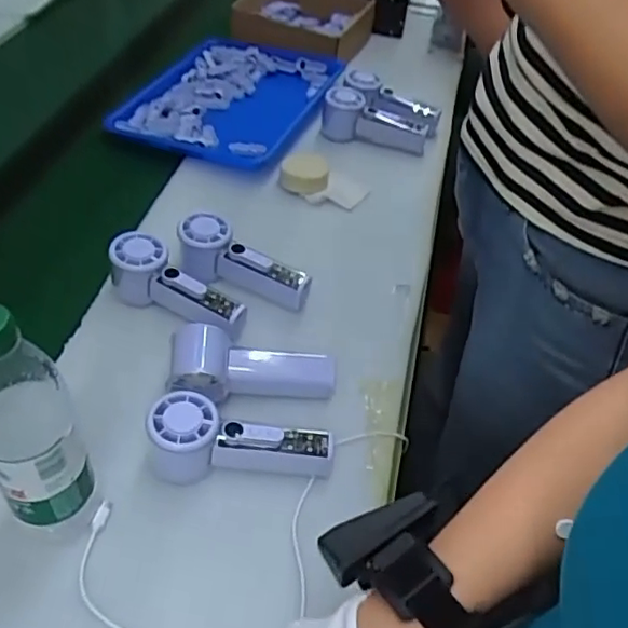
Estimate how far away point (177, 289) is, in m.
0.654
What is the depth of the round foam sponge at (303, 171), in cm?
86.8
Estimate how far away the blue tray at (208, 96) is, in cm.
99.0
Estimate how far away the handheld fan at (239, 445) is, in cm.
55.2
